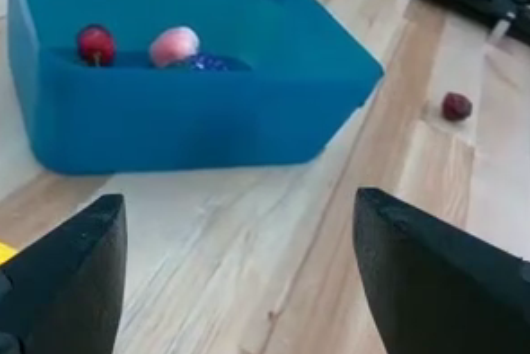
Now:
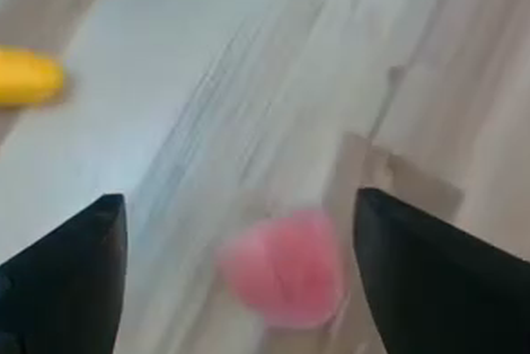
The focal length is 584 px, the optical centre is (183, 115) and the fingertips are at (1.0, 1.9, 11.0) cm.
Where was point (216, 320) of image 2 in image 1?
out of view
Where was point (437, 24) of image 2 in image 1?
[296, 289]
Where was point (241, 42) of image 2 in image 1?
[162, 276]
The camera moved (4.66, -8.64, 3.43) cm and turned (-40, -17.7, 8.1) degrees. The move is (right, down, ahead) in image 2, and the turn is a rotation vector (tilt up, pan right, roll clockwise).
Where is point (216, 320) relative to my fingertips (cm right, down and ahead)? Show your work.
Same point in image 1: out of view, so can't triangulate
Estimated depth ~ 17.2 cm
Right of the camera = (x - centre x) * depth / focal length = (216 - 183) * 17.2 / 584 = 1.0 cm
Down from the camera = (y - centre y) * depth / focal length = (320 - 115) * 17.2 / 584 = 6.0 cm
Offset = (right, down, depth) - fingertips = (1.0, 6.0, 17.2) - (1.0, 1.9, 11.0) = (0.0, 4.1, 6.2) cm
Between the fingers? no
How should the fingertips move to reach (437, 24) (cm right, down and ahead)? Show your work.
Same point in image 1: (296, 289)
Lens distortion: small
Corrected for the turn = (296, 289) rotated by (40, 17.7, -8.1) degrees = (518, -183)
Parallax in y = -183 - 24 = -207 px
Pixels from centre = -183 - 115 = -298 px
Depth = (focal length * move down - pixels from centre * move ahead) / parallax = (584 * (-8.64) - (-298) * 3.43) / (-207) = (-5045.76 - (-1022.14)) / (-207) = -4023.62 / (-207) = 19.4 cm
Right of the camera = (x - centre x) * depth / focal length = (437 - 183) * 19.4 / 584 = 8.4 cm
Down from the camera = (y - centre y) * depth / focal length = (24 - 115) * 19.4 / 584 = -3.0 cm
Offset = (right, down, depth) - fingertips = (8.4, -3.0, 19.4) - (1.0, 1.9, 11.0) = (7.4, -4.9, 8.4) cm
Between the fingers? no
